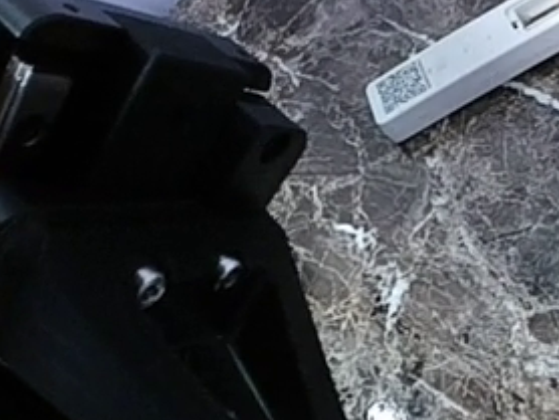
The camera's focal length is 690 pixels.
If you measured straight from point 435,416 to point 99,398 with a ruler, what would you get in metres? Round it. Leave out the unit.
Answer: 0.22
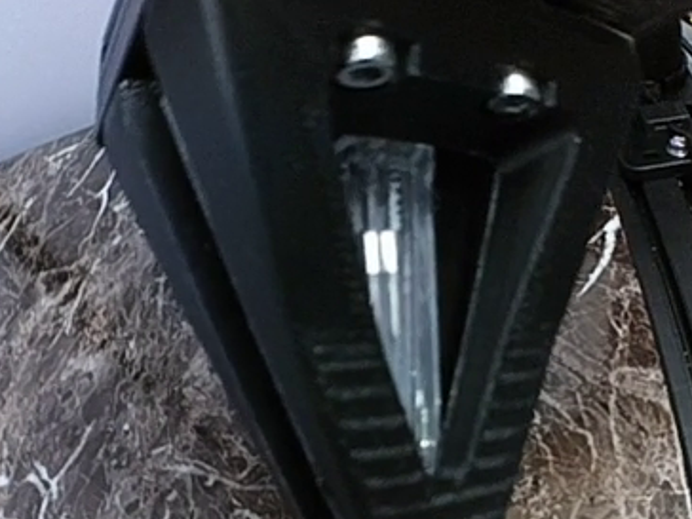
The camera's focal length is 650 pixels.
If you measured straight from point 206,192 to point 135,457 with a ruler, what would you get in metres? Round it. Leave out the unit.
Answer: 0.30
